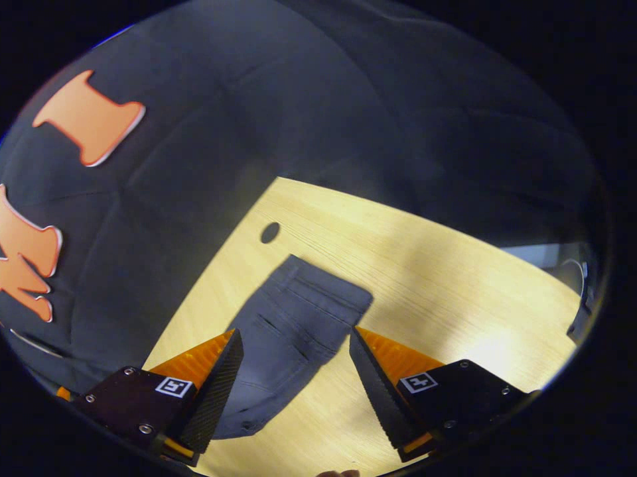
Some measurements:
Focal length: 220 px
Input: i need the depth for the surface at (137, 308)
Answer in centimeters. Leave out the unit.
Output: 36.0
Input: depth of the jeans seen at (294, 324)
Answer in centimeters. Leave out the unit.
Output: 27.0
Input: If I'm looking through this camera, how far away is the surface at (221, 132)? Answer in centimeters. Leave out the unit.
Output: 35.6
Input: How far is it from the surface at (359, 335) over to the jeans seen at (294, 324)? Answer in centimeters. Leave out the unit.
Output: 17.0
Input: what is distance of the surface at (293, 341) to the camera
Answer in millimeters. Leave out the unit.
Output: 254
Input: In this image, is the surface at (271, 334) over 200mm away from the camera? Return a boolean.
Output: True
